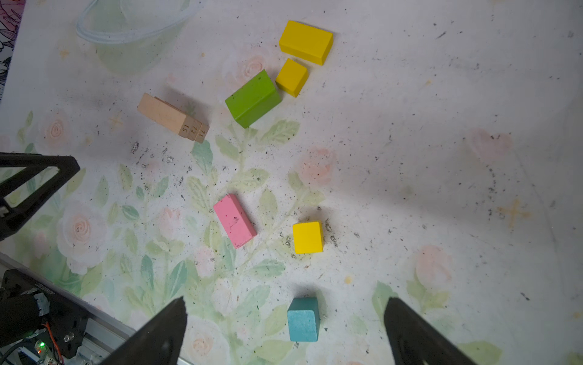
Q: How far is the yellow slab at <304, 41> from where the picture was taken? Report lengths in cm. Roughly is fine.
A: 25 cm or so.
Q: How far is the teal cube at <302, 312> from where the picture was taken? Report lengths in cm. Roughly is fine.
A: 21 cm or so.
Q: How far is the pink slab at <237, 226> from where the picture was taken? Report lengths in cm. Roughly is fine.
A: 25 cm or so.
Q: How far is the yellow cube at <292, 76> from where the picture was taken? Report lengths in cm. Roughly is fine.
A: 25 cm or so.
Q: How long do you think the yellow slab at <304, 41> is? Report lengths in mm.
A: It's about 63 mm long.
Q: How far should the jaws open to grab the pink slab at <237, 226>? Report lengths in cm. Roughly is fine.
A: I'd put it at 3 cm.
